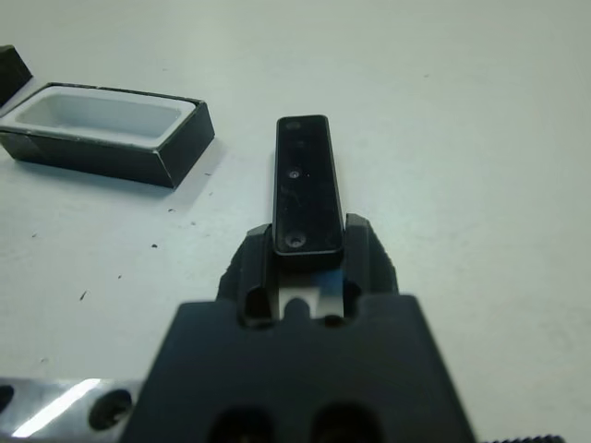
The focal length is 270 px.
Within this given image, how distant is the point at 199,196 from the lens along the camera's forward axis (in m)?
0.138

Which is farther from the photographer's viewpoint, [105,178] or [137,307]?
[105,178]

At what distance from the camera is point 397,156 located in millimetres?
156

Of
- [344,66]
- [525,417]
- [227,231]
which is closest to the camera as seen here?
[525,417]

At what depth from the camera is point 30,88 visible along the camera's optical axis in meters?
0.206

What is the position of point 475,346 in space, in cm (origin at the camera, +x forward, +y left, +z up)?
(9.6, -6.0, -3.9)

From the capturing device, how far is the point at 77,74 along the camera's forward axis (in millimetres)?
217

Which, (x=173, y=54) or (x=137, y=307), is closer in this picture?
(x=137, y=307)

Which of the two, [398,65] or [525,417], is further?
[398,65]

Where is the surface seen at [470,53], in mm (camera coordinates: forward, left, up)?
(235, -144, 160)

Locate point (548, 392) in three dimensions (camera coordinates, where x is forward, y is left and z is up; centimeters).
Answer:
(8.7, -8.0, -5.1)

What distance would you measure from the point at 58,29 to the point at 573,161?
47.7 cm

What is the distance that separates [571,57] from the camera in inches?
9.34

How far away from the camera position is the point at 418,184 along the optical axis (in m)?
0.143

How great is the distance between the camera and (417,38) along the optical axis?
0.834ft

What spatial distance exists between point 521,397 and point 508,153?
5.16 inches

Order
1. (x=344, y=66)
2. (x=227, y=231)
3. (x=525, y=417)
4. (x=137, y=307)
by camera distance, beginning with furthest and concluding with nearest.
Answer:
1. (x=344, y=66)
2. (x=227, y=231)
3. (x=137, y=307)
4. (x=525, y=417)

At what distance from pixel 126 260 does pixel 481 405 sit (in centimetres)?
14.1

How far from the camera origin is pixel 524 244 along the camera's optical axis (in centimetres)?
12.1

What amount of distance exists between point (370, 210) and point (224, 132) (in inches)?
4.06

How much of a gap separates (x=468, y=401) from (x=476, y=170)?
116 millimetres

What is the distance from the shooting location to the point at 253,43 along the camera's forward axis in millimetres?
247

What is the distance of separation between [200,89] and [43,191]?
0.119m
